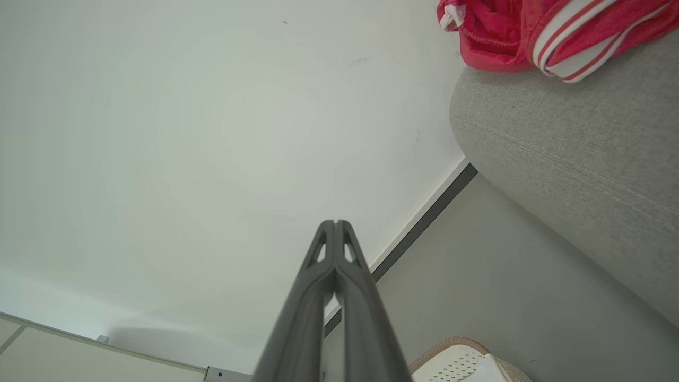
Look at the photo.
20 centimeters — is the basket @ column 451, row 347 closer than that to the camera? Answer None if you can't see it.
No

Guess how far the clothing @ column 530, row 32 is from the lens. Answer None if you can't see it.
18.5 centimeters

